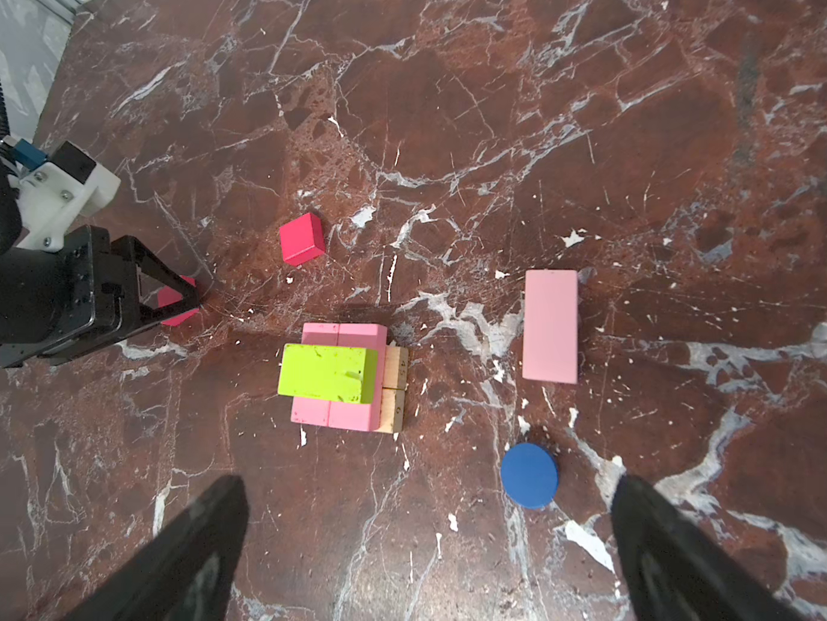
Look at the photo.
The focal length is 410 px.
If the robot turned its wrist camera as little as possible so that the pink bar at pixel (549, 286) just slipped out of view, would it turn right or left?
Left.
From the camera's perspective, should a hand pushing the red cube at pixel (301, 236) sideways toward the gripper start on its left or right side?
Left.
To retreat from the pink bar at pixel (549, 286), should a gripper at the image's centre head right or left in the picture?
Left.
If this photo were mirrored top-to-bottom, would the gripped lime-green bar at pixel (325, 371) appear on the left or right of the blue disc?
Left.
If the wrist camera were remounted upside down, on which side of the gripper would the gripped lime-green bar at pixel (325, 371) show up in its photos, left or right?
Right.
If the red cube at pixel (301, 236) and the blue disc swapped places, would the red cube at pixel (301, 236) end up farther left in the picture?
No.
